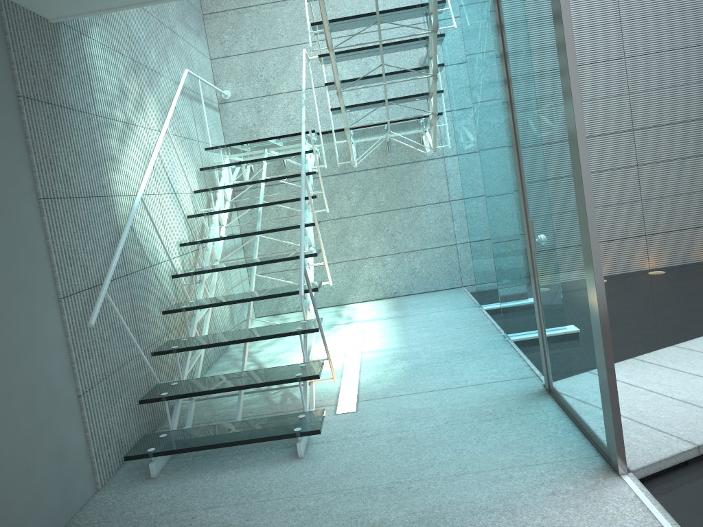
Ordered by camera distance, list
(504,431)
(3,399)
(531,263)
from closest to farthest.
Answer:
1. (3,399)
2. (504,431)
3. (531,263)

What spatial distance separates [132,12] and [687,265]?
4.84 meters

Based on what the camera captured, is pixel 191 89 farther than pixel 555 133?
Yes

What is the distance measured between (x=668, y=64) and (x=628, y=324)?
105 inches

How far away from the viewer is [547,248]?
246 cm

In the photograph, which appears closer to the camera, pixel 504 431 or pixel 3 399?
pixel 3 399

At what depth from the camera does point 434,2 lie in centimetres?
339

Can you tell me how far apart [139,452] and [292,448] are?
2.11ft

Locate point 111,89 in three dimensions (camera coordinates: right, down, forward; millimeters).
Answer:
(-1277, -814, 3239)

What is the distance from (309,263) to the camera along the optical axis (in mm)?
3579

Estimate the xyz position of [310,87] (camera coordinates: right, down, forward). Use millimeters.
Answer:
(-372, -1410, 5534)

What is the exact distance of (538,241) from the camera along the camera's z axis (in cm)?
258

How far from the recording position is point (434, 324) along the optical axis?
4.40 meters

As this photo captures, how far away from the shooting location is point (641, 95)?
17.3 ft

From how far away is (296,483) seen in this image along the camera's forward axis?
229cm

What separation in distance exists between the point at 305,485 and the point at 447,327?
219 centimetres

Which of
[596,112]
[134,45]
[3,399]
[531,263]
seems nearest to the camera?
[3,399]

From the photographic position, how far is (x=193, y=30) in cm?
510

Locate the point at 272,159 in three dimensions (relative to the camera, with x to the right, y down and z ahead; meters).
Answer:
(-0.56, -0.58, 4.28)

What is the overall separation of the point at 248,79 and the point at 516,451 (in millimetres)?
4282

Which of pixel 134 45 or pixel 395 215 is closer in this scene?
pixel 134 45

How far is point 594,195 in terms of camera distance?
5354mm

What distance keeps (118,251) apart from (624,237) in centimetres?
435
